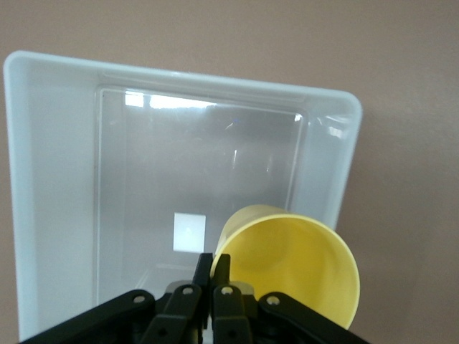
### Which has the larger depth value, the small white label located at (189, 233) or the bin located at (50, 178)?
small white label

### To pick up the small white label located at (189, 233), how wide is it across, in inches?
1.4

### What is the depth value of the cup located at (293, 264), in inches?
8.2

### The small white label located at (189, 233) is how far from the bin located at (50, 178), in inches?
5.8

